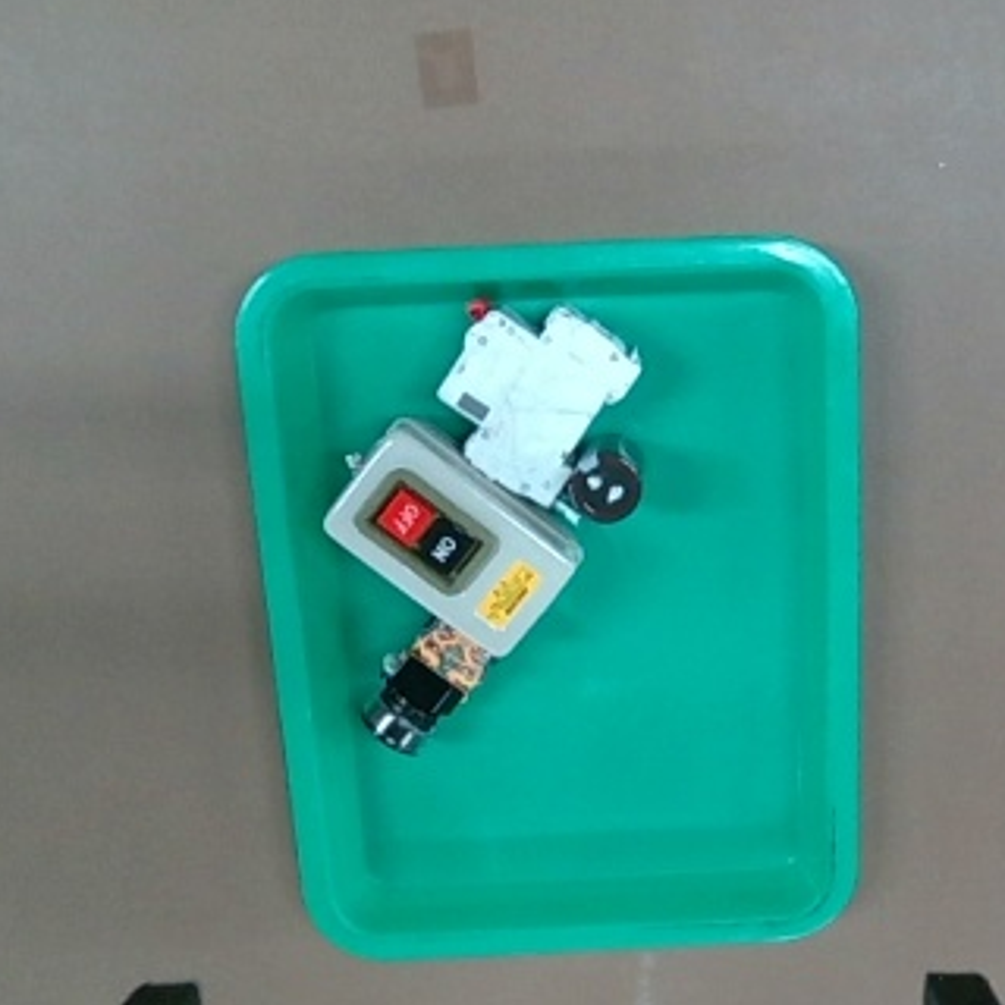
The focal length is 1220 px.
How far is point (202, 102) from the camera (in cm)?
51.4
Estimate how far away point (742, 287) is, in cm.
53.2
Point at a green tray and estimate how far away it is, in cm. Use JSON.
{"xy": [648, 777], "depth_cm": 59.8}
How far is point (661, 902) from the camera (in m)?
0.60
